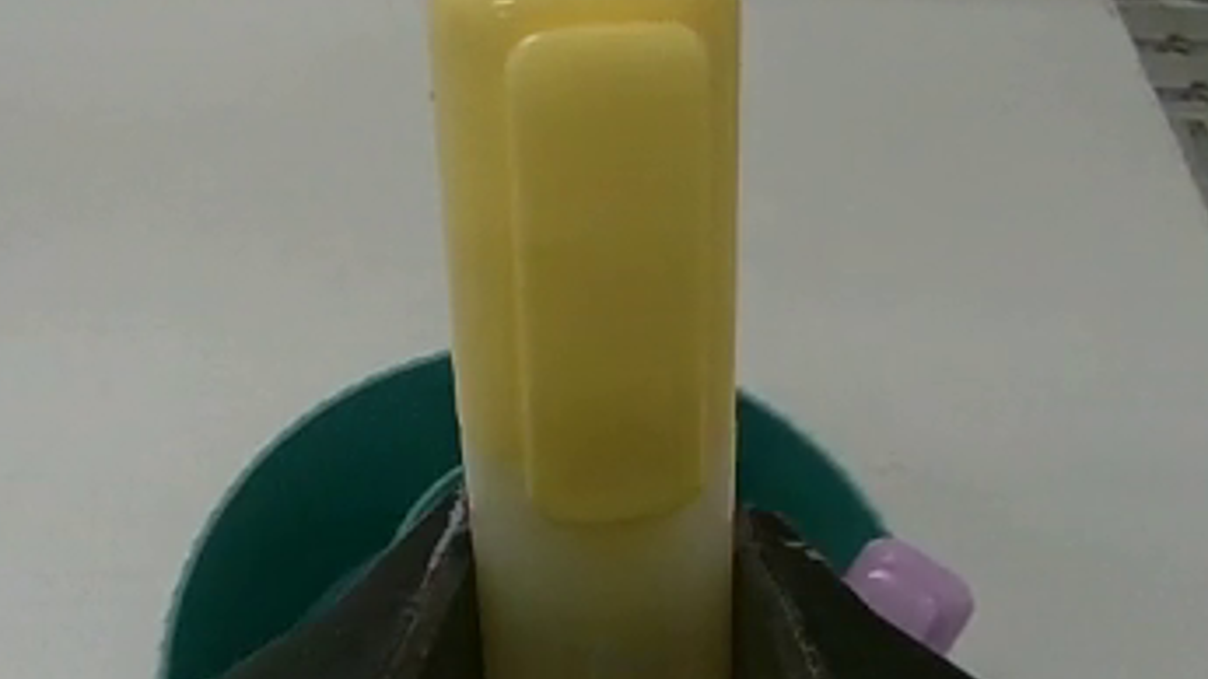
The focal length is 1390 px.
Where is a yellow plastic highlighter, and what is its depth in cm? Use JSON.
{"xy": [582, 47], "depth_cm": 9.6}
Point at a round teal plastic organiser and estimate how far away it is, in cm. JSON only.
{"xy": [355, 474], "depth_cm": 31.1}
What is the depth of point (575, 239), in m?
0.10
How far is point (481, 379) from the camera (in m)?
0.11
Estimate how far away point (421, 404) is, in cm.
31.2
